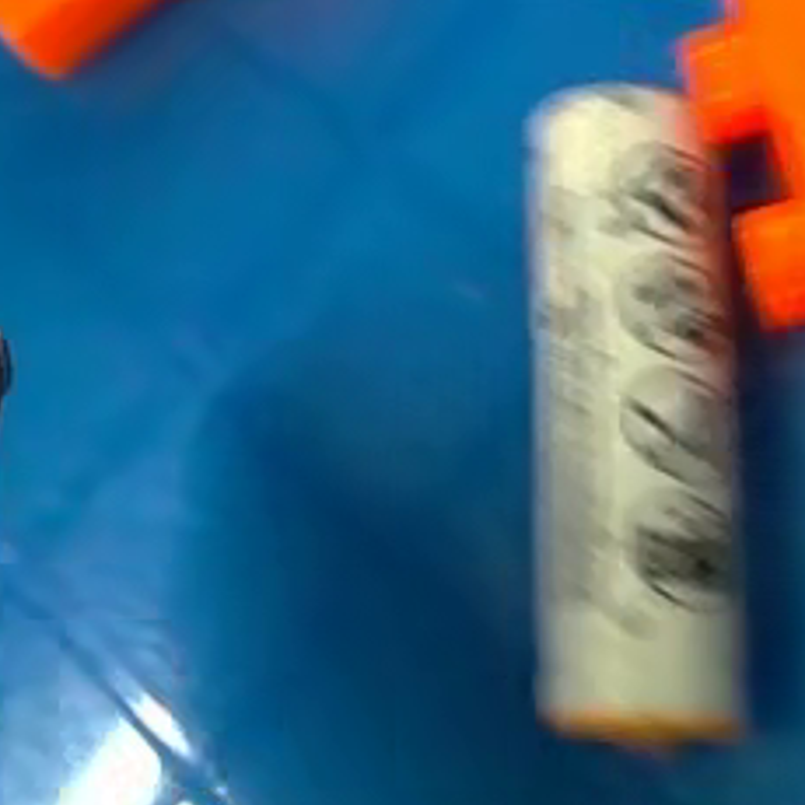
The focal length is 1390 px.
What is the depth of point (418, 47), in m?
0.129
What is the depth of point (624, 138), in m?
0.107
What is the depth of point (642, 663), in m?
0.095
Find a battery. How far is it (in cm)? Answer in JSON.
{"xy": [638, 572], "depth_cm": 9.7}
